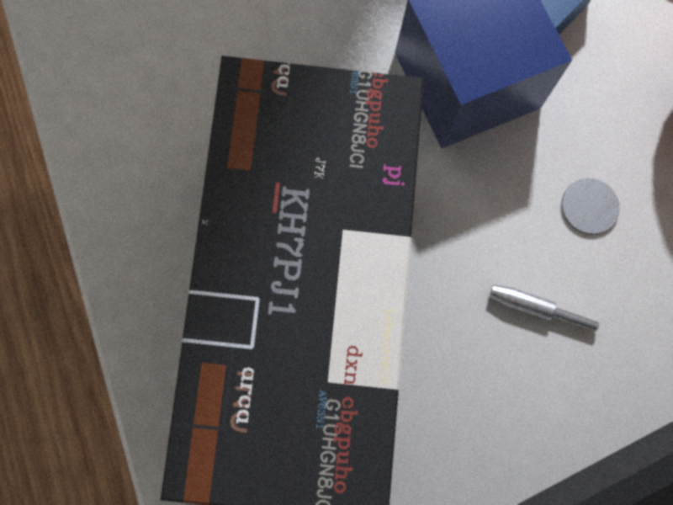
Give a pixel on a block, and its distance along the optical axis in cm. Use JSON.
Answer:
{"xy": [479, 61], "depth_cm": 35.1}

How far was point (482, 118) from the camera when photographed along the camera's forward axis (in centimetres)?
37.4

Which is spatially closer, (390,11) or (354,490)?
(354,490)

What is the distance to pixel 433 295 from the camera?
37.5cm

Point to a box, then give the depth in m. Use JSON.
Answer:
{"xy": [297, 289], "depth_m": 0.293}

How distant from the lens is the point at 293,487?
0.916 feet

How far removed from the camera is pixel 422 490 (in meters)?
0.357

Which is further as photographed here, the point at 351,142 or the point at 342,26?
the point at 342,26

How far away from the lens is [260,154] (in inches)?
11.93

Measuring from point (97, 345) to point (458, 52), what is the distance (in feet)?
0.555

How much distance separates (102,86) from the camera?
1.275ft

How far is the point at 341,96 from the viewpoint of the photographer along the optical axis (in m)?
0.309

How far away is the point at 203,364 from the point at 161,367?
81 millimetres

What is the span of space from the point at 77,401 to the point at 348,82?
1.040 metres

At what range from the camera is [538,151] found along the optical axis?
39.2 cm

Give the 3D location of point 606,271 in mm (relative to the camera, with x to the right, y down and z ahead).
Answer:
(104, 7, 381)

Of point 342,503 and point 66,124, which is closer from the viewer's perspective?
point 342,503

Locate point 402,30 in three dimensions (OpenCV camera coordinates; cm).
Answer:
(2.5, -8.5, 37.7)

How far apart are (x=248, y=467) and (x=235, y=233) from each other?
69 millimetres
